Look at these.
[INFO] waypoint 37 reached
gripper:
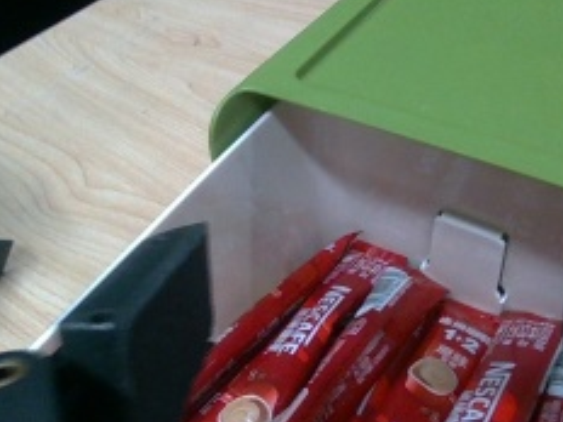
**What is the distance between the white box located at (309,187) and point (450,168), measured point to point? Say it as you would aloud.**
Six centimetres.

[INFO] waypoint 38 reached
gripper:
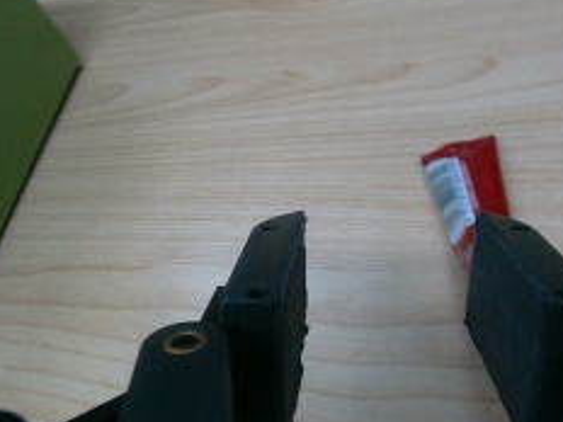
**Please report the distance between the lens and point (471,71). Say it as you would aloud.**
Twenty centimetres.

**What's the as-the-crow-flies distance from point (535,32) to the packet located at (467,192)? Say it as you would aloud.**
Nine centimetres.

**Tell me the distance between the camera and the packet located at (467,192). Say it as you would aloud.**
Sixteen centimetres.

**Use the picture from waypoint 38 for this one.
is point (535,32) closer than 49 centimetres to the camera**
Yes.

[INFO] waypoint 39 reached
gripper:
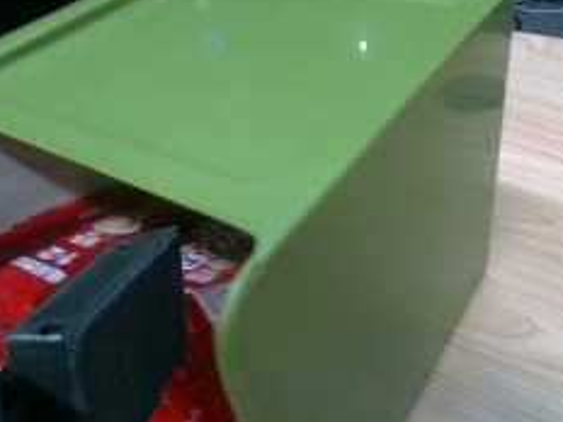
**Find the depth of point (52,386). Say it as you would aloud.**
Six centimetres.

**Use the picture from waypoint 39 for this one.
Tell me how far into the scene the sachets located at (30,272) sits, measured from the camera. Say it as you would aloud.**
Seventeen centimetres.

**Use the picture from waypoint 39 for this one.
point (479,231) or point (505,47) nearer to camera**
Point (505,47).

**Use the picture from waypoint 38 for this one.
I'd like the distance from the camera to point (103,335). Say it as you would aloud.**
Eighteen centimetres.

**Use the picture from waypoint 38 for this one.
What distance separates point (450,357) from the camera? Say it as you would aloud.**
Fourteen centimetres.

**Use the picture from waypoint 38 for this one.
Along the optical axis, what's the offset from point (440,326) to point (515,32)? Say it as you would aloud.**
Six centimetres.

